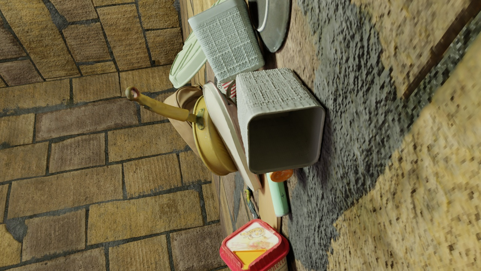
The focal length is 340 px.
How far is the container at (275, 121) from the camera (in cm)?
44.2
